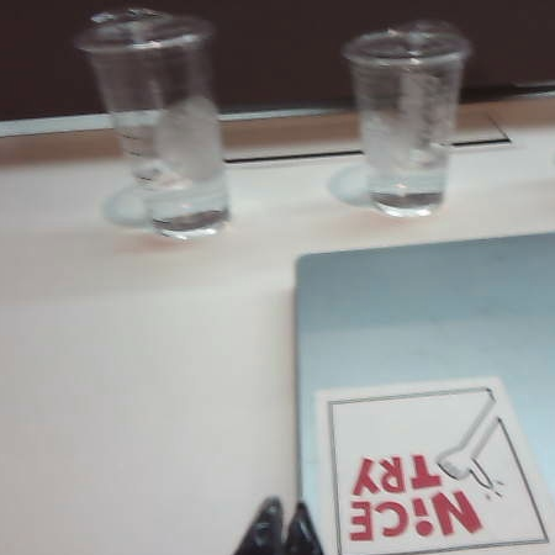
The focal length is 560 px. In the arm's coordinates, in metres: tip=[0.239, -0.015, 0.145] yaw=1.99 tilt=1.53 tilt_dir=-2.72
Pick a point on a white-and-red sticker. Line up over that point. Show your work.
White-and-red sticker: at (429, 475)
Going straight down, the gripper lands: below the picture
Error right in the picture ≈ 0.037 m
Error up in the picture ≈ 0.096 m
Picture right, in the arm's axes = (cos(yaw), sin(yaw)) = (cos(1.99), sin(1.99)) = (-0.407, 0.913)
Picture up, in the arm's axes = (-sin(yaw), cos(yaw)) = (-0.913, -0.407)
Move = error right * picture right + error up * picture up = 0.037 * (-0.407, 0.913) + 0.096 * (-0.913, -0.407) = (-0.103, -0.005) m
New position = tip + move = (0.239, -0.015) + (-0.103, -0.005) = (0.136, -0.020) m
Length of the move = sqrt((-0.103)^2 + (-0.005)^2) = 0.103 m
Lined up to begin with (within 0.02 m)? 0.103 >= 0.02, so no
